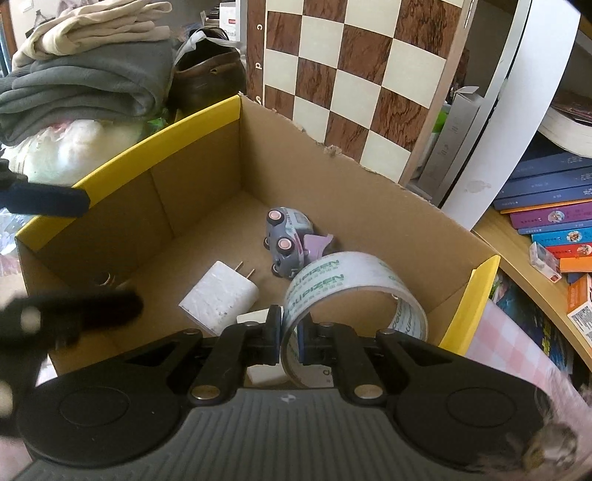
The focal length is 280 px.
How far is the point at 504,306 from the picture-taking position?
0.912ft

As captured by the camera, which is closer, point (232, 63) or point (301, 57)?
point (301, 57)

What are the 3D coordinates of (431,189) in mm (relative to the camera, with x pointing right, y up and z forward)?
(190, 75, 322)

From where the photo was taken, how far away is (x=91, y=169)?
0.730ft

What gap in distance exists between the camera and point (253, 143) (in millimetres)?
233

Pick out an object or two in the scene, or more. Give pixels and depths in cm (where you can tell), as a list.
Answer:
- clear tape roll (355, 285)
- grey toy car (287, 241): 21.8 cm
- cardboard box (167, 137): 18.4 cm
- white plug charger (221, 296): 20.4 cm
- brown-and-cream chessboard (356, 74): 13.6 cm

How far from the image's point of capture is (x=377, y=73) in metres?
0.127

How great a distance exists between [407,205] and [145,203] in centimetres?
19.9

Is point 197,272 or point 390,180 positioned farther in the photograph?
point 197,272

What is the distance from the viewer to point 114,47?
0.177 metres

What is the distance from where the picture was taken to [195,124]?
0.645 ft

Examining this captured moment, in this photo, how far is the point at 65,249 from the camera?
0.522 feet

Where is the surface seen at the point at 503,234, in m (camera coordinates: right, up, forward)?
(0.257, 0.014, 0.253)

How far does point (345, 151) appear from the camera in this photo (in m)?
0.180

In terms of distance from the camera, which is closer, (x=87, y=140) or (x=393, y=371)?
(x=393, y=371)

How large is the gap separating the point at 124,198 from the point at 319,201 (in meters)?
0.156

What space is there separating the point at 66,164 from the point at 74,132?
0.109ft

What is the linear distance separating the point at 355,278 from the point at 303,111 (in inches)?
5.18
